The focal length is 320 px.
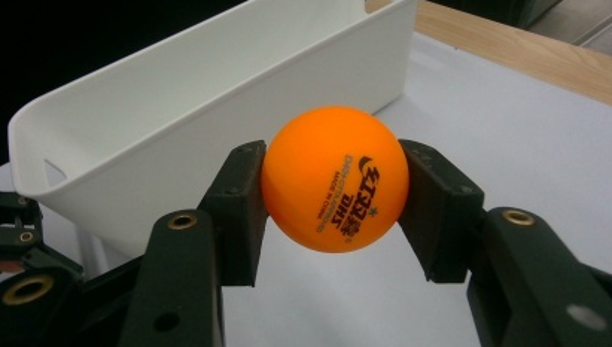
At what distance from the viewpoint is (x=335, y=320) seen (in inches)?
7.26

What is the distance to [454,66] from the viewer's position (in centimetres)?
31.7

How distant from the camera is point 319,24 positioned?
303mm

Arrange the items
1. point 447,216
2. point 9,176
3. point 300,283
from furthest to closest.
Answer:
point 9,176 → point 300,283 → point 447,216

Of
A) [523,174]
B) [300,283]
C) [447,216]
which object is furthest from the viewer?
[523,174]

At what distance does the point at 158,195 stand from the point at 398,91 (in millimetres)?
211

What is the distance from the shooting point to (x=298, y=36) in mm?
296

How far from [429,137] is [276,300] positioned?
0.564ft

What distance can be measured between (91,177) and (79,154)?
0.317 ft

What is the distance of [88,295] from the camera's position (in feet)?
0.211

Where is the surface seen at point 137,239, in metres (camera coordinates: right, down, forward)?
(-0.106, 0.042, 0.204)

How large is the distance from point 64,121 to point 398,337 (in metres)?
0.256

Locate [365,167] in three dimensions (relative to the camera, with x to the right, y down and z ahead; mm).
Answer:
(15, -1, 82)

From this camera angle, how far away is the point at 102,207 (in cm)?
17.4

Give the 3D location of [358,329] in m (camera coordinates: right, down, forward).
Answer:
(0.029, 0.087, 0.179)

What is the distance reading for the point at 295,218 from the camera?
0.086 metres

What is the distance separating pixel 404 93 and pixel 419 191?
0.779 feet

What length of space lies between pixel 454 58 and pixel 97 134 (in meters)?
0.329

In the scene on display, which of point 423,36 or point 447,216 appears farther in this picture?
point 423,36

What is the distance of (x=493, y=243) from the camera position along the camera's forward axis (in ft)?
0.227

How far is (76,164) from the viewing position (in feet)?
0.761

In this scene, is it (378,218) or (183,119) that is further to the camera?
(183,119)

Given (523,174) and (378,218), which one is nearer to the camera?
(378,218)
